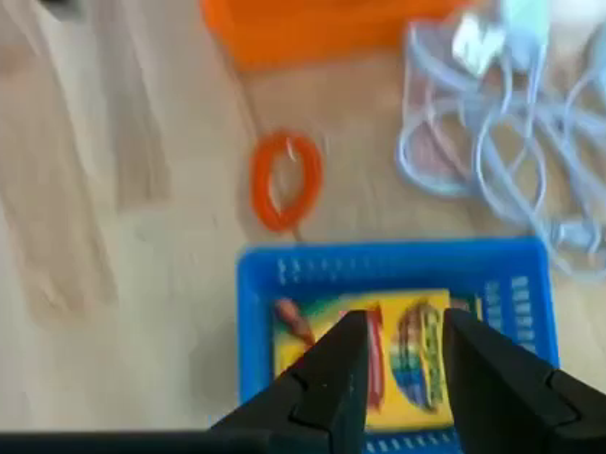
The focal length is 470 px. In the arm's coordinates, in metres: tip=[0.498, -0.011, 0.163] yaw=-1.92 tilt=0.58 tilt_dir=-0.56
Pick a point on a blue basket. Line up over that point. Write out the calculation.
Blue basket: at (493, 268)
Going straight down, the gripper lands at: (351, 349)
Offset right in the picture ~ 0.075 m
Offset up in the picture ~ 0.043 m
Picture right, in the arm's axes = (cos(yaw), sin(yaw)) = (cos(-1.92), sin(-1.92)) = (-0.342, -0.940)
Picture up, in the arm's axes = (-sin(yaw), cos(yaw)) = (0.940, -0.342)
Move = offset right * picture right + offset up * picture up = 0.075 * (-0.342, -0.940) + 0.043 * (0.940, -0.342) = (0.015, -0.085) m
Target = tip + move = (0.498, -0.011) + (0.015, -0.085) = (0.513, -0.096) m
Distance to move = sqrt(0.015**2 + (-0.085)**2) = 0.086 m
Already lined up (within 0.02 m)? 0.086 >= 0.02, so no
